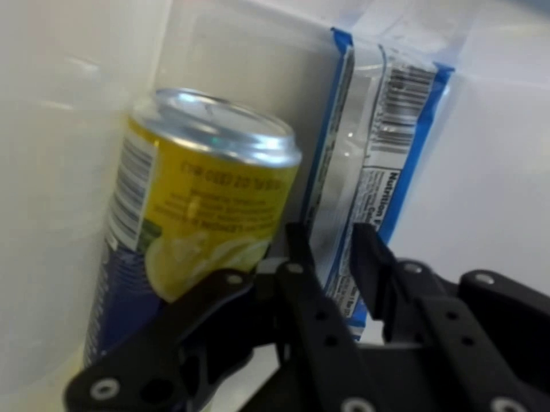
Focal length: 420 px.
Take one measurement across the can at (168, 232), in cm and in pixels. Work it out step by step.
Actual size ≈ 5.2 cm
Edges: (108, 221), (265, 251)
Size in the image = sqrt((265 - 108)^2 + (251 - 221)^2) = 160 px
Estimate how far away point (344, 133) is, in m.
0.17
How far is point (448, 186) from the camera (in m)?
0.20
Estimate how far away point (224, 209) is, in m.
0.12
